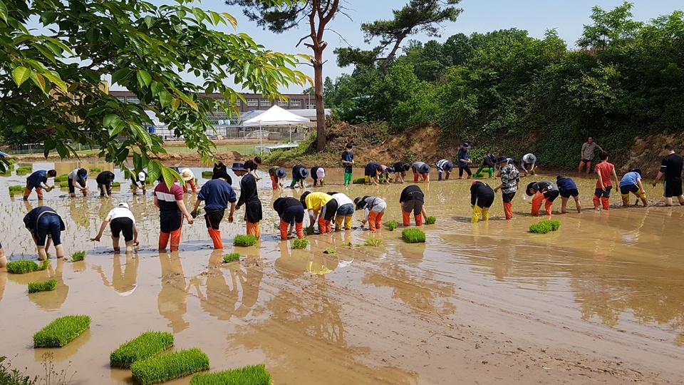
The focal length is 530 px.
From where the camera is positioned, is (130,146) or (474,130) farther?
(474,130)

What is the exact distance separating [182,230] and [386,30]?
22.7 m

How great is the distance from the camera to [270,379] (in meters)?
4.48

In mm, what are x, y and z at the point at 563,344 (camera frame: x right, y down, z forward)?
(2192, 1508, 5289)

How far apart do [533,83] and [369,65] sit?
31.9ft

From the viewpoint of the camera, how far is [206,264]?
9023 millimetres

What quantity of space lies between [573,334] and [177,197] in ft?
22.5

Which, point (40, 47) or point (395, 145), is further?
point (395, 145)

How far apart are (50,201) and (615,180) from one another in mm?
16919

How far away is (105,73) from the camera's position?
3.57m

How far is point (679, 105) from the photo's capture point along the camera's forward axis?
20.0 metres

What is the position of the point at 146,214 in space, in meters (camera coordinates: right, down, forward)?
(-5.24, 0.60, 14.31)

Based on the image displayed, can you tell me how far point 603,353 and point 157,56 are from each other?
466 cm

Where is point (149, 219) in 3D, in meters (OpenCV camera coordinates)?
(-4.90, 0.70, 13.62)

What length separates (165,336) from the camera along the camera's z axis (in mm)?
5441

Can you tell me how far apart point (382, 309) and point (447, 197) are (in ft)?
35.4

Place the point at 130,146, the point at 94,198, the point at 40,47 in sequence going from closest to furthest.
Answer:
the point at 40,47
the point at 130,146
the point at 94,198

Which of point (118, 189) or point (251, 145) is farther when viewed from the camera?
point (251, 145)

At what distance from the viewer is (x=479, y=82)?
29094 mm

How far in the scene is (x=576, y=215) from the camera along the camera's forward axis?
42.5ft

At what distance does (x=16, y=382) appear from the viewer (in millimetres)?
4125

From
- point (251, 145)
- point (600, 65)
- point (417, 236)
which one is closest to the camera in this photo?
point (417, 236)

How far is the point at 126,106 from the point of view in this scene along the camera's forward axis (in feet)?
10.1
